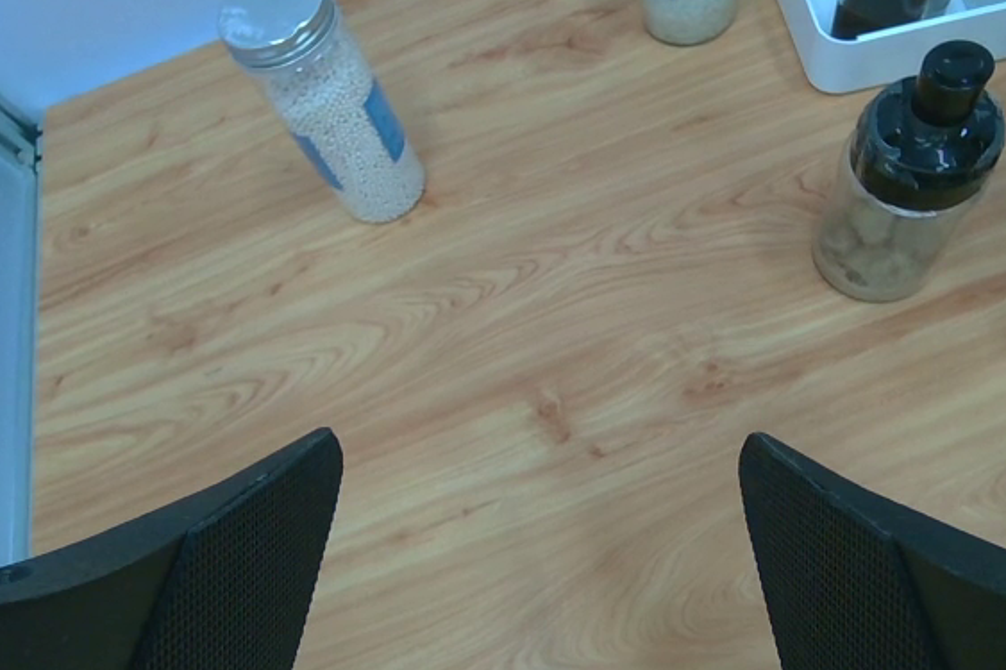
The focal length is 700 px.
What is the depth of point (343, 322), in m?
0.439
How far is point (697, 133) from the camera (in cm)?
44.7
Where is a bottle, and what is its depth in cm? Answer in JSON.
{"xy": [928, 142], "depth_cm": 28.3}
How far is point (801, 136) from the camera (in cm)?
43.1
